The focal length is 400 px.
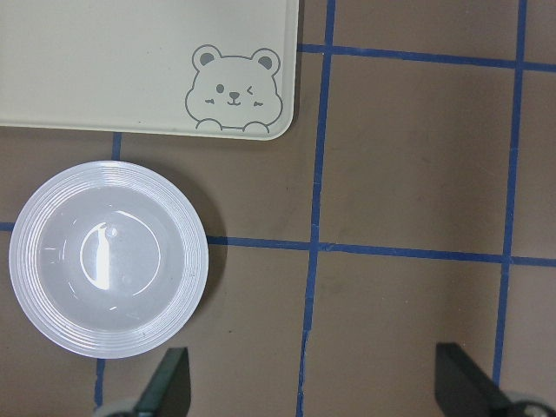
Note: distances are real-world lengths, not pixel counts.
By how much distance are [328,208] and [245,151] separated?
0.400ft

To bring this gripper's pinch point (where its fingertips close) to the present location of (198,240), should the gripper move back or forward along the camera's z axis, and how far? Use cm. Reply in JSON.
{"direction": "forward", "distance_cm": 29.3}

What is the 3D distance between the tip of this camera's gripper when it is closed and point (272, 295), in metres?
0.331

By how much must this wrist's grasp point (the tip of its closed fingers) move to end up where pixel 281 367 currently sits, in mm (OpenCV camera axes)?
(-12, 137, 327)

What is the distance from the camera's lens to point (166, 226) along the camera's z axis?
1.527ft

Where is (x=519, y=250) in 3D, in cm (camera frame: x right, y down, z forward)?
(29.1, 5.5, 49.2)

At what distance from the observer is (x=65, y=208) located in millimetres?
458

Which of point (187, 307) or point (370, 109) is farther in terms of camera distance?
point (370, 109)

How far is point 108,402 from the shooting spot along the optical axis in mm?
483

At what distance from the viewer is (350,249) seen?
487 millimetres

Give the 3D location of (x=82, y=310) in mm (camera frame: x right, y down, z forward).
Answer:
(-232, 122, 464)

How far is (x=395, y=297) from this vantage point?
0.489 metres

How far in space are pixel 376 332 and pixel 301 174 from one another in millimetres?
213

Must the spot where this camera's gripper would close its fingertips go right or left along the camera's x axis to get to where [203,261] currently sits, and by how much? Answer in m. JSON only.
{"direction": "left", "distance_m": 0.101}

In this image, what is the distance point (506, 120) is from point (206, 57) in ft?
1.223

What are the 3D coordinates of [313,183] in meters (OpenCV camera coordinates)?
(0.036, -0.027, 0.485)

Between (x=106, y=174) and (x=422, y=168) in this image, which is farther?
(x=422, y=168)

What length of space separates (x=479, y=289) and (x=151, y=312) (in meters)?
0.395

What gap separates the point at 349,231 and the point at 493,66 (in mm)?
268

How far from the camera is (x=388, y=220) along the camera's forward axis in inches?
19.21

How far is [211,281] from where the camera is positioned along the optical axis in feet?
1.589

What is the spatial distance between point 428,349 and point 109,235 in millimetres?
408

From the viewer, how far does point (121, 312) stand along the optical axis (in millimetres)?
469

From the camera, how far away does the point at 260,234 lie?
1.590 feet
